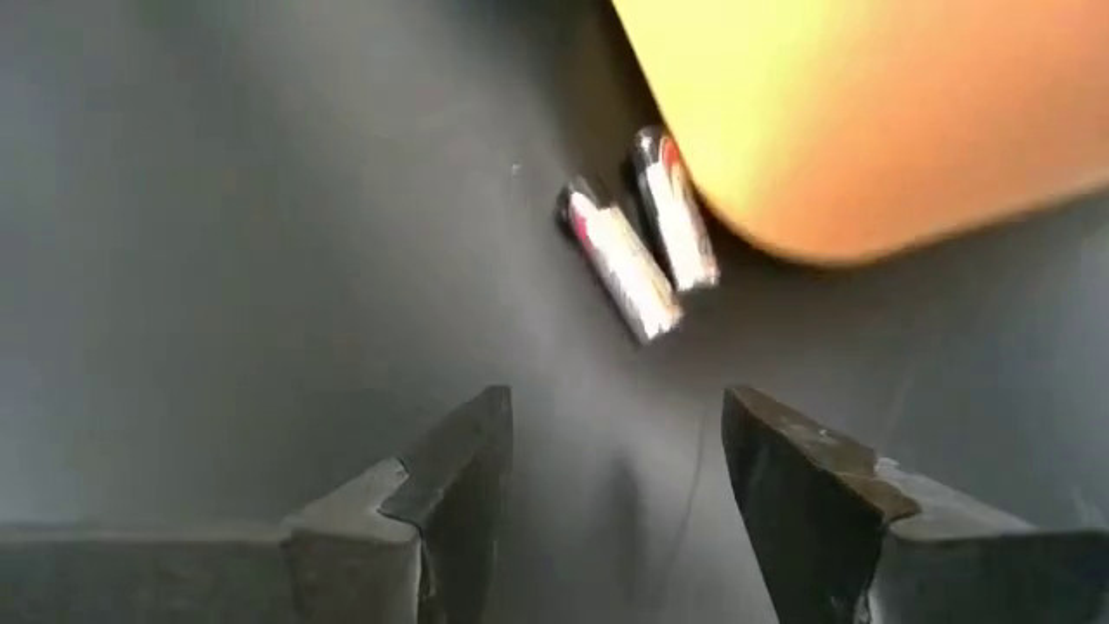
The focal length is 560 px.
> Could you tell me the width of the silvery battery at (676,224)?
~1.6 centimetres
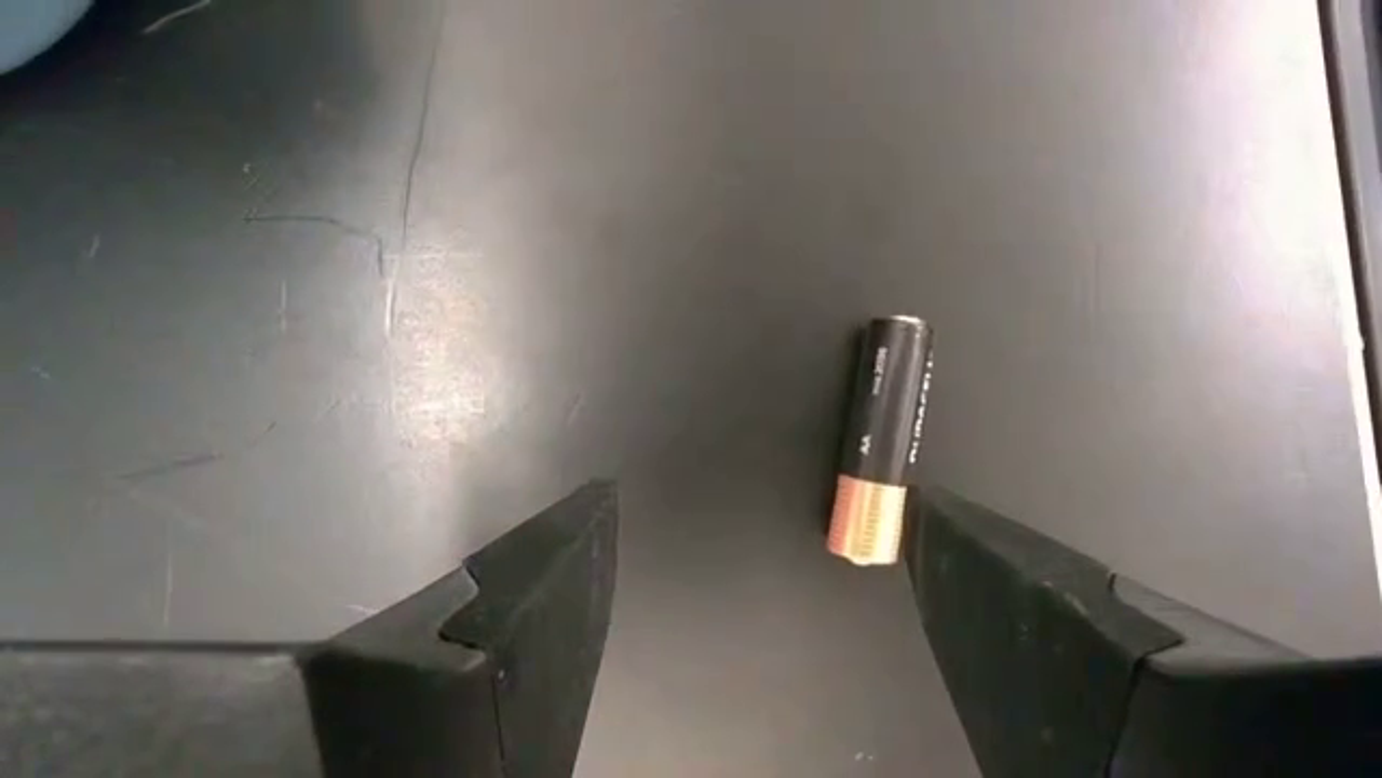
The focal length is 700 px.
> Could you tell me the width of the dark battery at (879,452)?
~1.6 centimetres
